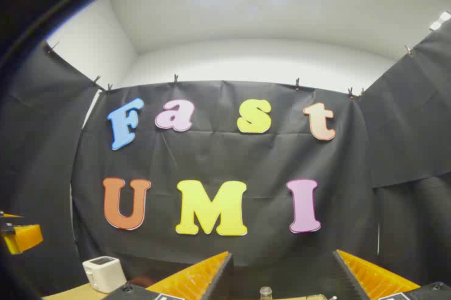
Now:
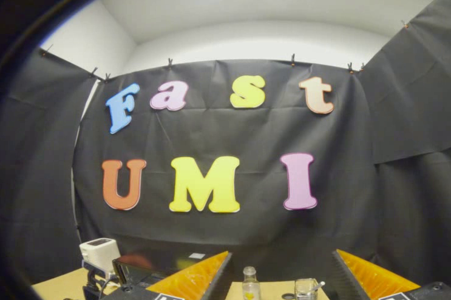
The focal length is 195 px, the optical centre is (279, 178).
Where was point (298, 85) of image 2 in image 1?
[302, 111]
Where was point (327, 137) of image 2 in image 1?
[329, 163]
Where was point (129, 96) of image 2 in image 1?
[133, 111]
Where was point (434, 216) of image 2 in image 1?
[429, 234]
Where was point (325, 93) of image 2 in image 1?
[327, 119]
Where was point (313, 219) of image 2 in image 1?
[317, 240]
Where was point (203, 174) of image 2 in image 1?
[210, 198]
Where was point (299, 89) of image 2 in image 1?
[303, 115]
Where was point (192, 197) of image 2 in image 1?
[199, 220]
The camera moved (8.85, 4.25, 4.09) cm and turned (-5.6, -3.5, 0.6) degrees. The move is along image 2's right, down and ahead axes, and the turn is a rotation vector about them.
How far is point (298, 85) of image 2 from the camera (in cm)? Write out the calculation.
In image 1: (302, 111)
Lens distortion: too large to triangulate
Depth by eye ~ 100.8 cm
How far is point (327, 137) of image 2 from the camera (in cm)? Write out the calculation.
In image 1: (329, 163)
Lens distortion: too large to triangulate
Depth by eye ~ 95.2 cm
